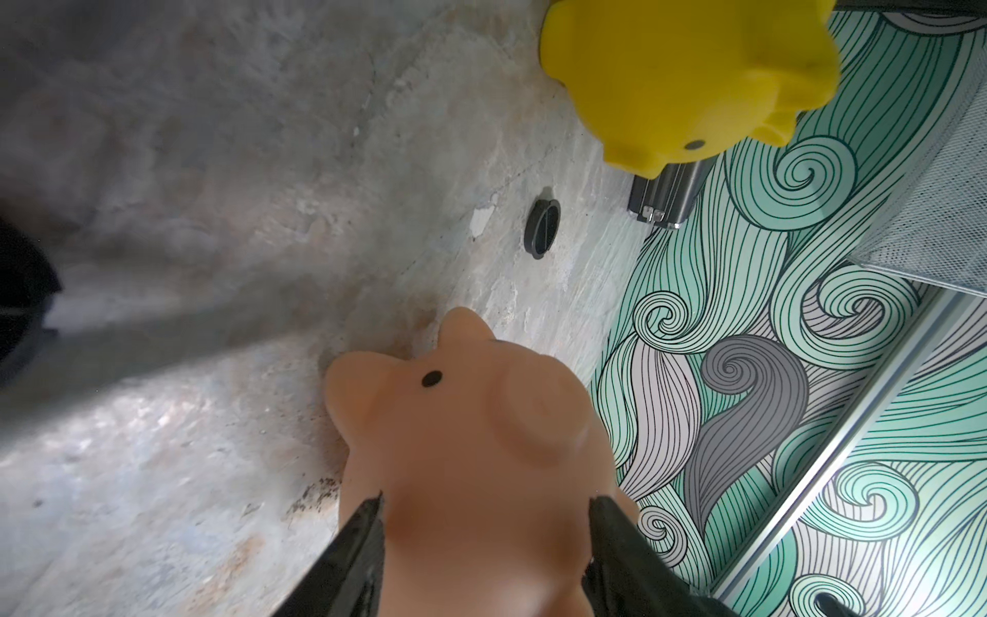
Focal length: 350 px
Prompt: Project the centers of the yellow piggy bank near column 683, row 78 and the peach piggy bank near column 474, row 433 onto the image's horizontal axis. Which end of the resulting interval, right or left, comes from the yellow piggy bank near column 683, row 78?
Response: Right.

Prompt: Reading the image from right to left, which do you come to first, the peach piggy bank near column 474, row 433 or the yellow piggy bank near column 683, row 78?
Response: The yellow piggy bank.

